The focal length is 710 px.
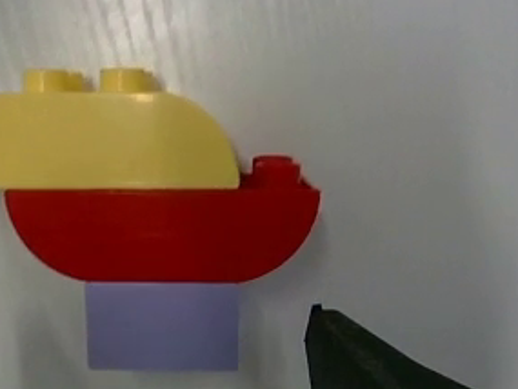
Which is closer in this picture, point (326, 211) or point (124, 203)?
point (124, 203)

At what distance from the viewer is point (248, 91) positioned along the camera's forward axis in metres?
0.168

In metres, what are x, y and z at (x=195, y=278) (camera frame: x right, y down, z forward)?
(-0.013, 0.017, 0.145)

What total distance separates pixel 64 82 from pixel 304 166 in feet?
0.194

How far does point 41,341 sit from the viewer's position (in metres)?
0.174

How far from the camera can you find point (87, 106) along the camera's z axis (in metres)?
0.140

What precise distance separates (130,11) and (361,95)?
57mm

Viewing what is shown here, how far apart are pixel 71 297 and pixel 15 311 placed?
0.015 meters

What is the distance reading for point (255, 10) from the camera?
16.6 cm

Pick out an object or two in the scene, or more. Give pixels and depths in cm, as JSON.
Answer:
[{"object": "lilac brick", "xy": [162, 327], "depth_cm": 14.6}, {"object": "yellow brick", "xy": [84, 142], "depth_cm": 14.0}, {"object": "red brick", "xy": [162, 226], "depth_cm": 14.3}]

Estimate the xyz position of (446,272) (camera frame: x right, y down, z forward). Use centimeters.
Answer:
(4.4, 1.9, 17.6)

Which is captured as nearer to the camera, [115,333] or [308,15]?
[115,333]

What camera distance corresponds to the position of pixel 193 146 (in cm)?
14.2

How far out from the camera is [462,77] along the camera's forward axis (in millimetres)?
170

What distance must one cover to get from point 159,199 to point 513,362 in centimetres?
9.9

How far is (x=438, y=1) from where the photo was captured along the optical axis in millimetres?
168

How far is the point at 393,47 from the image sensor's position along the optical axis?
6.64 inches
